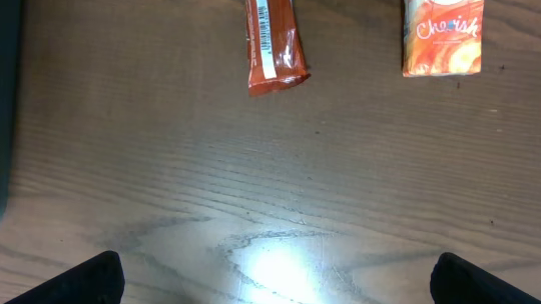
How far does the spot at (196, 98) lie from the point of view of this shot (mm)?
282 millimetres

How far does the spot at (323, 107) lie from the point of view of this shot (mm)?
280 millimetres

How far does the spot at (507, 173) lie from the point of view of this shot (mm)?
282 millimetres

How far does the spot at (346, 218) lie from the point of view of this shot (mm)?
293 millimetres

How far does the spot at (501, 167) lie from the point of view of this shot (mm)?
282 millimetres

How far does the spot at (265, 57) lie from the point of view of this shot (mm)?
255 millimetres

